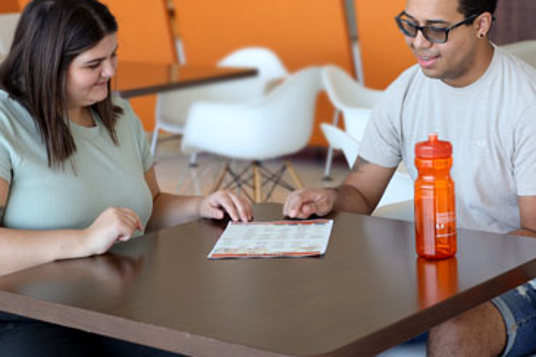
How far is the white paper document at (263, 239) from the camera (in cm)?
202.3
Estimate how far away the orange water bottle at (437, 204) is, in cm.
180.1
